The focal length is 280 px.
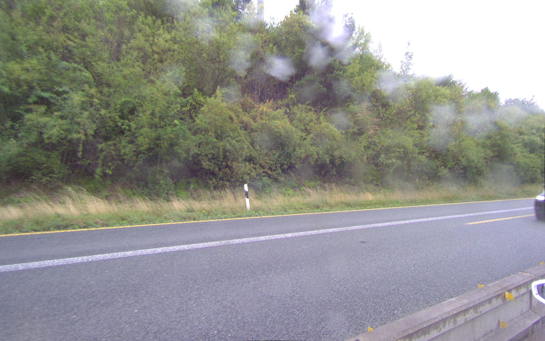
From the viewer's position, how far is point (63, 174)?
10.2m

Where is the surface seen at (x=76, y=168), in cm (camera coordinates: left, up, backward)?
(769, 13, -1083)

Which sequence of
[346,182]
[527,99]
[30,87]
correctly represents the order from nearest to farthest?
[30,87]
[346,182]
[527,99]

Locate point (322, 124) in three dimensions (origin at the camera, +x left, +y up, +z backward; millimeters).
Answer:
(-2846, 2764, -16621)

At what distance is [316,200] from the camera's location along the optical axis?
11893 mm

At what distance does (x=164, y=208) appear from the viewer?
28.6ft

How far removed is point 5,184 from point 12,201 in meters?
2.07

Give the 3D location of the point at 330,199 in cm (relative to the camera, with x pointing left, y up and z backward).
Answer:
(-248, -113, -1230)

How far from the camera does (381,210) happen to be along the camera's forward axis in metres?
10.6

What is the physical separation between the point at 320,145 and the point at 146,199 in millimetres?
9071

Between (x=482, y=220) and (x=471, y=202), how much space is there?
6.39 m

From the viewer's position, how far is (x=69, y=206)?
7.79 meters

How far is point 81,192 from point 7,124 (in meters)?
2.96

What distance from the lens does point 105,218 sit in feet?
24.9

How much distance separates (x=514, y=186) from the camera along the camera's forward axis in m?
26.1

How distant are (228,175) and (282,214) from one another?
4.41 meters

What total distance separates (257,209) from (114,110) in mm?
8012

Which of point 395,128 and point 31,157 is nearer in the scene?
point 31,157

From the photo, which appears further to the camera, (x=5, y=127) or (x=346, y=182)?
(x=346, y=182)

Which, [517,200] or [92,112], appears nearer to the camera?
[92,112]

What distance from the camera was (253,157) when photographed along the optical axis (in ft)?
45.8

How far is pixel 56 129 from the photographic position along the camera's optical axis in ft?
29.0

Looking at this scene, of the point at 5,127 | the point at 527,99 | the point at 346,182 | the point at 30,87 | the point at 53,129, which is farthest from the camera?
the point at 527,99
